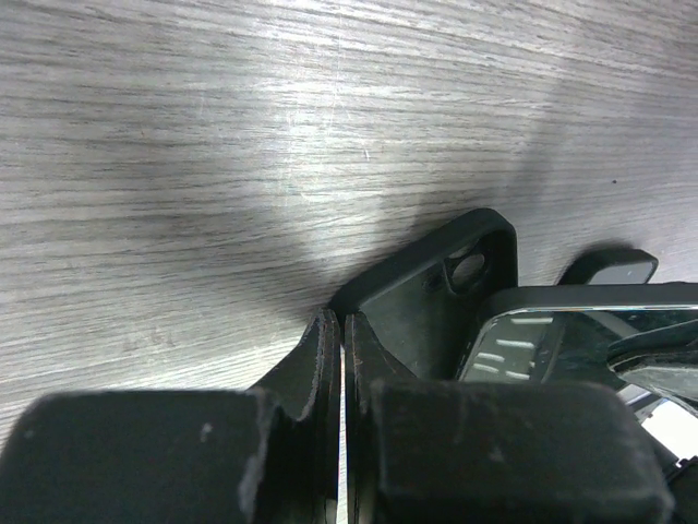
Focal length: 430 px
Give me the depth of the spot at column 58, row 274. Reply in plain English.
9.9 cm, roughly.
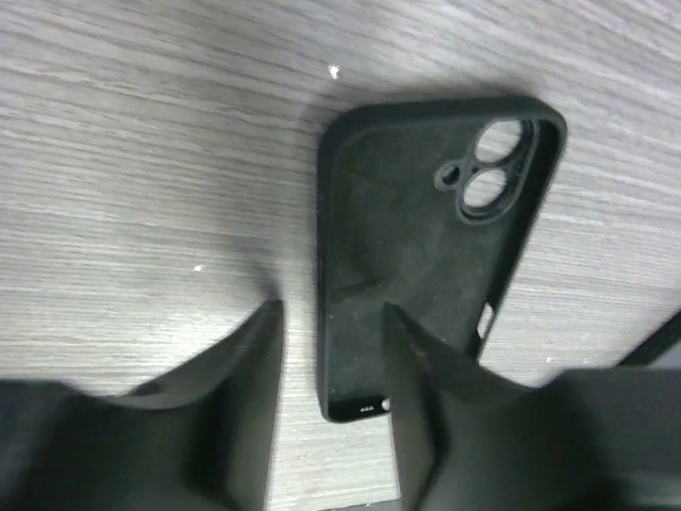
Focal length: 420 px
Give me the depth of the spot at column 143, row 411. Reply in plain English.
4.3 cm, roughly.
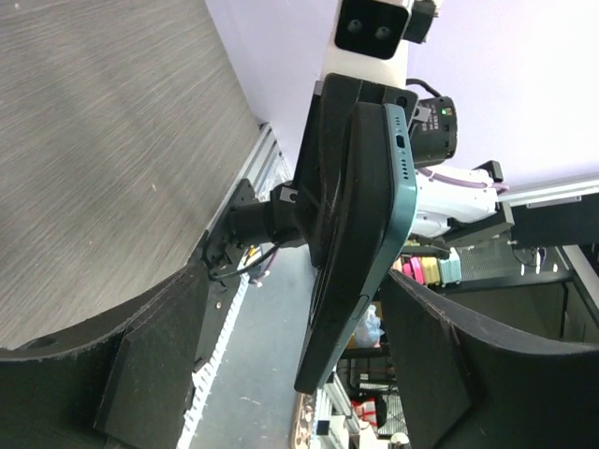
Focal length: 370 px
Give me the depth of the spot at column 437, row 118. Reply in plain English.
31.2 cm, roughly.
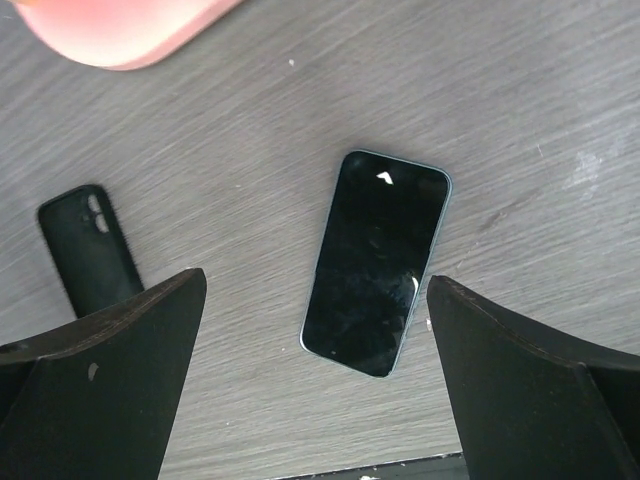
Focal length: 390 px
Give me the depth of the spot at column 69, row 248. Reply in plain English.
34.1 cm, roughly.
